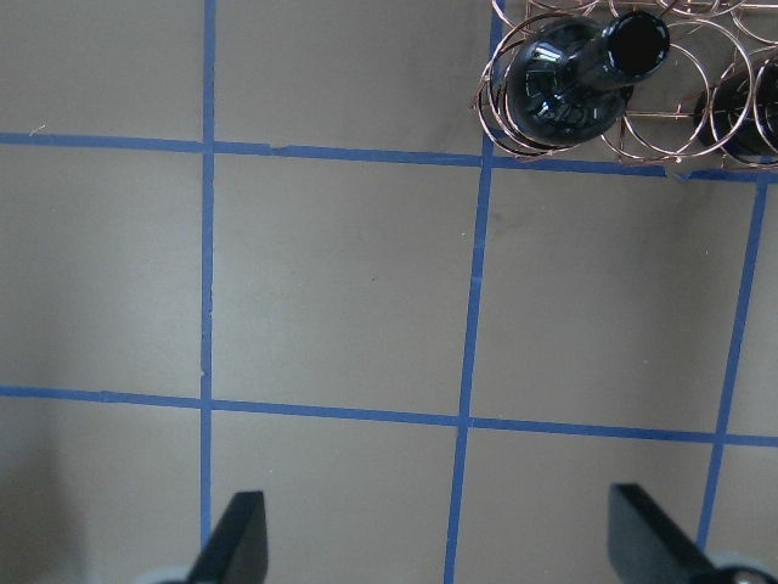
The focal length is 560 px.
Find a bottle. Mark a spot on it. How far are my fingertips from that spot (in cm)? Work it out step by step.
Where the fingertips would meet: at (434, 499), depth: about 16.0 cm
Bottle: at (571, 76), depth: about 28.3 cm
Forward = object depth - fingertip depth = 28.3 - 16.0 = 12.3 cm
Right of the fingertips: about 7.8 cm
Down from the fingertips: about -16.7 cm
Straight-line distance = sqrt(forward^2 + right^2 + down^2) = sqrt(12.3^2 + 7.8^2 + (-16.7)^2) = 22.2 cm
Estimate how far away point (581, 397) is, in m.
0.52
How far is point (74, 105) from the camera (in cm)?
49.4
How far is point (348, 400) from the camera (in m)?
0.53
